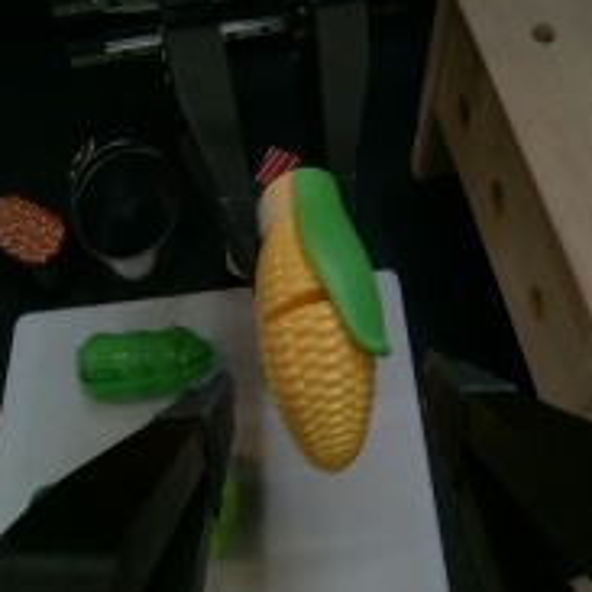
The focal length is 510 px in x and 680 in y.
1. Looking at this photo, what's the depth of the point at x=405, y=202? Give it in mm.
404 millimetres
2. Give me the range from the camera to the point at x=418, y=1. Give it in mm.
515 millimetres
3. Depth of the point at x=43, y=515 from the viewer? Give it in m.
0.080 metres
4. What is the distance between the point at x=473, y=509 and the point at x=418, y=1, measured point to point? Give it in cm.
48.4 centimetres
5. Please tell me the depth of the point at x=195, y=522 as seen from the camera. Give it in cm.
11.6 centimetres
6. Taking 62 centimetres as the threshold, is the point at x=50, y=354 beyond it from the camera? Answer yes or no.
No
